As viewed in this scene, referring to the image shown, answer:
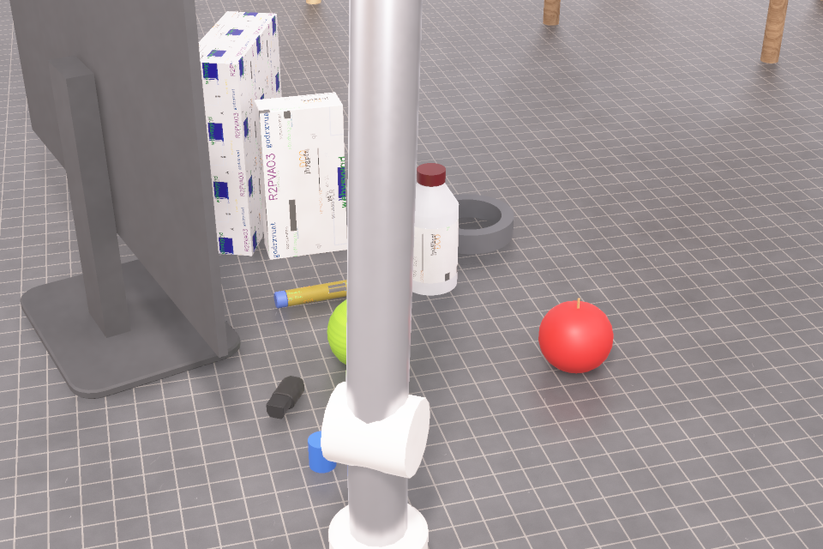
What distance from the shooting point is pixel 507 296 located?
1242 millimetres

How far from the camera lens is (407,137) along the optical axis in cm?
73.0

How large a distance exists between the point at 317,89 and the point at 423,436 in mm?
1008

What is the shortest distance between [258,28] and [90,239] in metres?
0.338

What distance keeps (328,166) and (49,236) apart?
1.147ft

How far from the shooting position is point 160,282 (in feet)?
3.364

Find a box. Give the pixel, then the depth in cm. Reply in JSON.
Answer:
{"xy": [302, 174], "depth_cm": 126.8}

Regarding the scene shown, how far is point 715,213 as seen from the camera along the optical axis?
4.622 ft

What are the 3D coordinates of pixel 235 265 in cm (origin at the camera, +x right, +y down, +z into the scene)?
(-19.6, -1.0, 129.9)

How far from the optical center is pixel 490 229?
132.1cm

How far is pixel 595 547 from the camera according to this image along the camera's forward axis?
36.02 inches

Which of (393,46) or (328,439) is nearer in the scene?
(393,46)

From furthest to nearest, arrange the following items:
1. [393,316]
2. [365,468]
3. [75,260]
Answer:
[75,260]
[365,468]
[393,316]

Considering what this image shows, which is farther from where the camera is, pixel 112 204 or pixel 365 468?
pixel 112 204

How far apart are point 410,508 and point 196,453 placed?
21.9 centimetres

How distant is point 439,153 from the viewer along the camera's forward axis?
61.41 inches

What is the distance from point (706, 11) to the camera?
82.20 inches

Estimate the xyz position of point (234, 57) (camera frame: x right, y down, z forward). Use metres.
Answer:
(-0.184, -0.225, 1.216)
